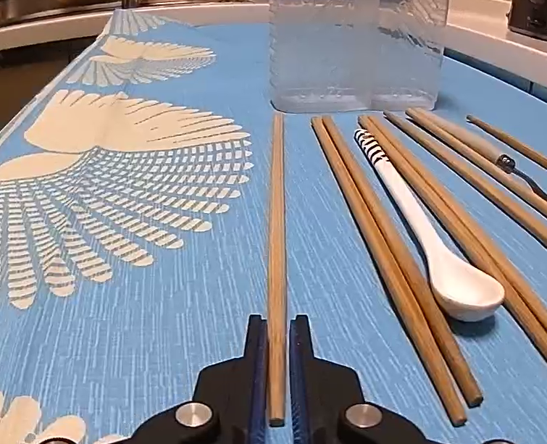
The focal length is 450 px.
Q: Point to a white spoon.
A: 432,245
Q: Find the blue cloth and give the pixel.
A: 135,325
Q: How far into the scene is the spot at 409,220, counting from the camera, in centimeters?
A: around 18.9 centimetres
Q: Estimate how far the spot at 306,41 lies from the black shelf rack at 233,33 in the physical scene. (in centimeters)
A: I don't see the black shelf rack anywhere in the frame.
